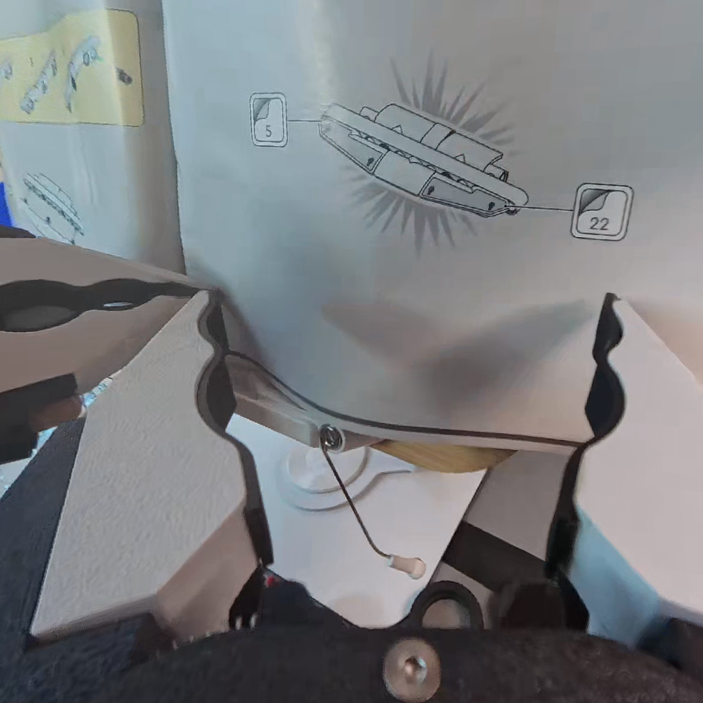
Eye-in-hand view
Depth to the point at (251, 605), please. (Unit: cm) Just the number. 27.0
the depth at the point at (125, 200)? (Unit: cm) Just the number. 22.7
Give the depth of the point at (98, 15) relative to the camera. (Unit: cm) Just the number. 20.1
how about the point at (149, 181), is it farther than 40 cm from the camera no
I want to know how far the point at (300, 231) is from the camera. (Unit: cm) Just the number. 18.5
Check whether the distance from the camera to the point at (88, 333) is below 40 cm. yes
